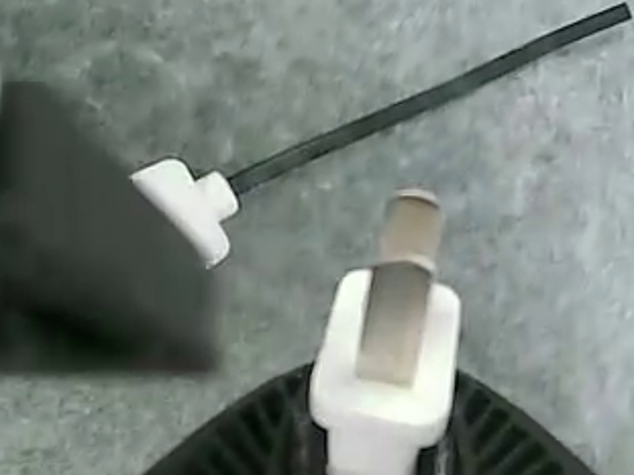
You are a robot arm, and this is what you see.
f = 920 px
**Question:** How far apart are the spot at pixel <471, 390> and the spot at pixel <628, 261> in real space, point to point, in cm? Roughly is fine.
**Answer:** Roughly 17 cm in a straight line.

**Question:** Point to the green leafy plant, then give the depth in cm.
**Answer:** I can't find the green leafy plant in this picture.

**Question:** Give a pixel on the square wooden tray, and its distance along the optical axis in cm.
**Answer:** No square wooden tray in view, so I can't say.

**Question:** From the camera, how far is the spot at pixel <219, 9>, in cm? Roughly is fine.
**Answer:** Roughly 25 cm.

**Question:** What's the depth of the short black lead at <427, 98> in this frame, in cm? Roughly is fine.
**Answer:** Maybe 26 cm.

